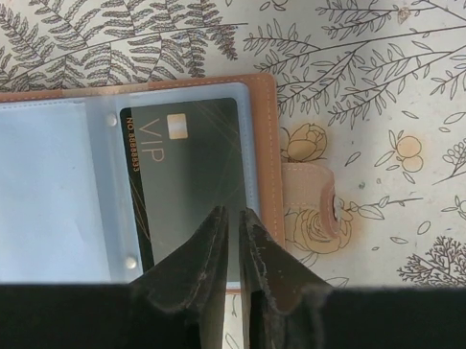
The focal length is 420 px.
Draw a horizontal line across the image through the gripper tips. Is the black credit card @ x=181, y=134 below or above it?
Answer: Above
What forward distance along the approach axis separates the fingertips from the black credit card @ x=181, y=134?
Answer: 48 millimeters
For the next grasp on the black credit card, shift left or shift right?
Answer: Left
